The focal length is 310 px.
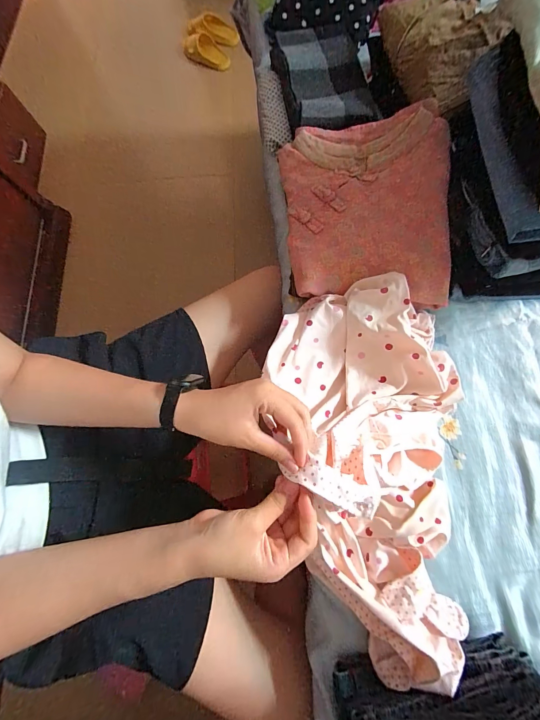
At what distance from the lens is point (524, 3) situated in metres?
0.302

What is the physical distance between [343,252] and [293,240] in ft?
0.254

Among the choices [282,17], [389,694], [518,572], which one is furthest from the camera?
[282,17]

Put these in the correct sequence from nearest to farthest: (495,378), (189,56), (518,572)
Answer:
1. (518,572)
2. (495,378)
3. (189,56)

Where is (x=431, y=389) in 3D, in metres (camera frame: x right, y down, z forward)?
(0.211, 0.036, 0.390)

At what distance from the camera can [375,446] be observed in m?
0.386

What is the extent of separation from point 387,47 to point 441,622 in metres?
0.853

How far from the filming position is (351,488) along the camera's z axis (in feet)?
0.898

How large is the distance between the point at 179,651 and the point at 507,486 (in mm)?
469

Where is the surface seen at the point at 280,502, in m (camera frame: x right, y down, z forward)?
(0.012, 0.124, 0.280)

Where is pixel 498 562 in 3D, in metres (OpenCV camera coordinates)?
(0.294, 0.255, 0.390)

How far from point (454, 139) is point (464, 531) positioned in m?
0.544

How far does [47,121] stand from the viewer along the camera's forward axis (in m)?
1.476

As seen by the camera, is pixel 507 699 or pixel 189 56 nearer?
pixel 507 699

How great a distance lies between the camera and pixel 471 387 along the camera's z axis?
44.7 cm

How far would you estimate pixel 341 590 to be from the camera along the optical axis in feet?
1.275

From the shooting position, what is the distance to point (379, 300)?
0.408 metres

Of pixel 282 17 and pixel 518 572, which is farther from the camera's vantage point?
pixel 282 17

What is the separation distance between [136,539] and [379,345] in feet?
1.114

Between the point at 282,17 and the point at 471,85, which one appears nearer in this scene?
the point at 471,85

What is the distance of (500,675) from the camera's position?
1.106ft

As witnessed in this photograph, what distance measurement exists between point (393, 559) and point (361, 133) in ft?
2.078

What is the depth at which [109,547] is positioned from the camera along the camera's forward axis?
29.3cm
